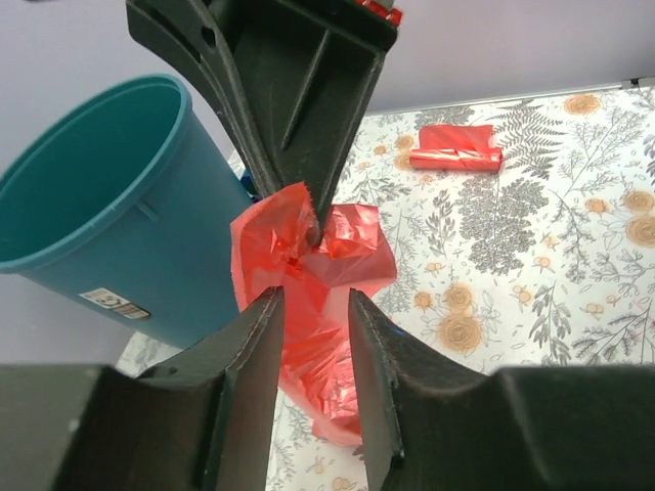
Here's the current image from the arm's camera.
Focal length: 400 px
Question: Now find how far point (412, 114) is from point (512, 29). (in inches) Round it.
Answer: 7 inches

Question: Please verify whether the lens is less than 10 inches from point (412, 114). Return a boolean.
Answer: false

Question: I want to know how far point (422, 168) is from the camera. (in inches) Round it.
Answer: 23 inches

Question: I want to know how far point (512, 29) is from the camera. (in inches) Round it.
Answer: 22 inches

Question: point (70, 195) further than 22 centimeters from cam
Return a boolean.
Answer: true

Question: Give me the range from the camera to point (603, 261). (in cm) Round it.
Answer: 41 centimeters

